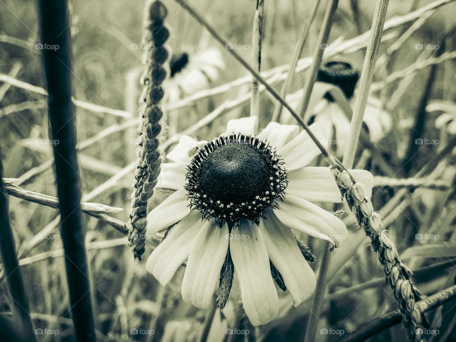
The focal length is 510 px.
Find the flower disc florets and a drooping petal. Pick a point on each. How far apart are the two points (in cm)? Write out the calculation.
Flower disc florets: at (235, 178), depth ≈ 10.2 cm
Drooping petal: at (254, 273), depth ≈ 9.1 cm
Offset across the image ≈ 1.7 cm
Depth offset = 10.2 − 9.1 = 1.1 cm
Total distance = √(offset across the image² + depth offset²) = √(1.7² + 1.1²) = 2.0 cm
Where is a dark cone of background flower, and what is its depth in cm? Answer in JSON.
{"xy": [339, 77], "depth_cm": 18.8}
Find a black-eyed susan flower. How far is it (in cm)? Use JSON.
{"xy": [244, 213], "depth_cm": 10.0}
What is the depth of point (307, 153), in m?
0.101
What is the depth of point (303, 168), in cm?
10.2
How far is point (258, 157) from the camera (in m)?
0.106
